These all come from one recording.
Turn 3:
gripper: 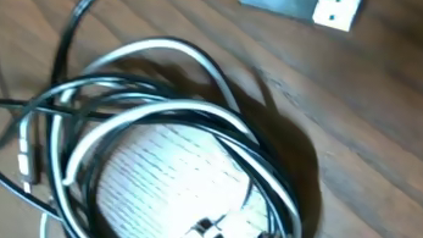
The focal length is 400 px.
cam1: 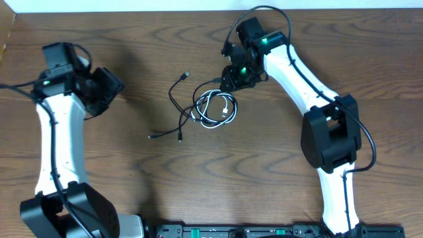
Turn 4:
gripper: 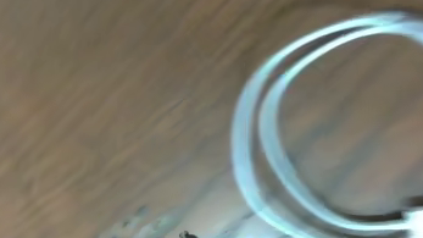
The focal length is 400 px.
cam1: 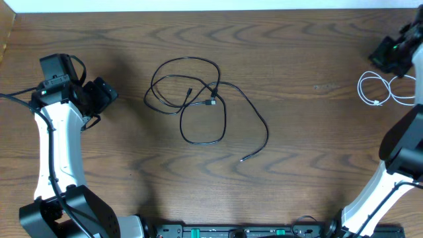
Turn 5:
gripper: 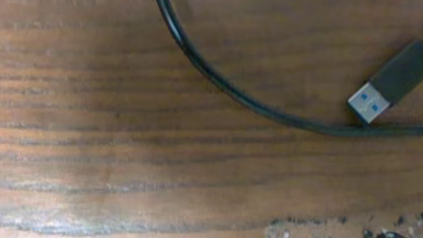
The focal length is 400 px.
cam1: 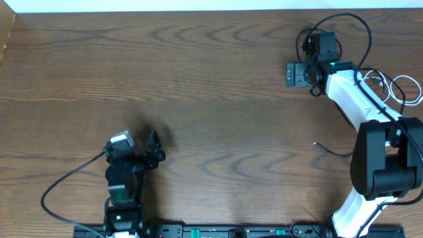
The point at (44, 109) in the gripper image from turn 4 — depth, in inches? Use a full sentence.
The depth of the point at (44, 109) in the gripper image from turn 4 is 8.3 inches.
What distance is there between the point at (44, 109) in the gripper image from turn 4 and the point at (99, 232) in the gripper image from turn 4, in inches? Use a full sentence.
The Euclidean distance from the point at (44, 109) in the gripper image from turn 4 to the point at (99, 232) in the gripper image from turn 4 measures 3.0 inches.
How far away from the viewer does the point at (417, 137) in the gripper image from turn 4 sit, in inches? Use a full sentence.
The distance from the camera to the point at (417, 137) in the gripper image from turn 4 is 7.2 inches.
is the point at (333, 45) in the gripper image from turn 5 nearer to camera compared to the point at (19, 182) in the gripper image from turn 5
no
